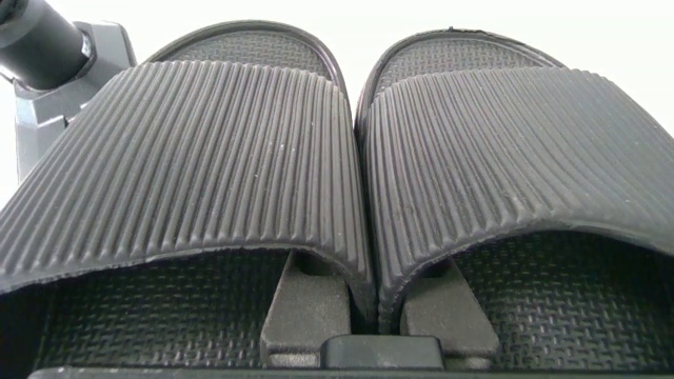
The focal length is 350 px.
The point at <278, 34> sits 14.6cm from the camera.
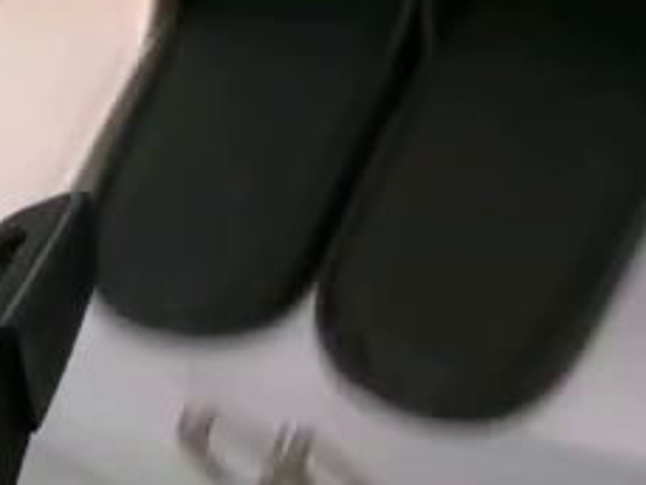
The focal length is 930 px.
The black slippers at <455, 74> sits 30.7cm from the camera.
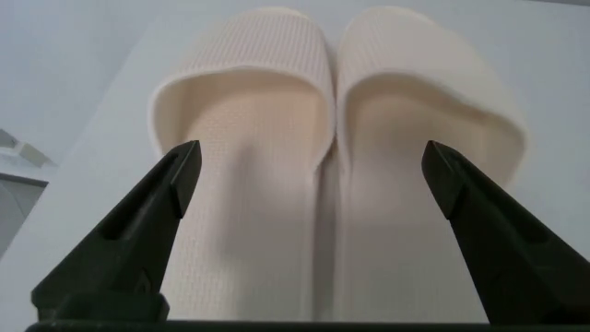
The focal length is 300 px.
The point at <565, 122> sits 17.5cm from the camera.
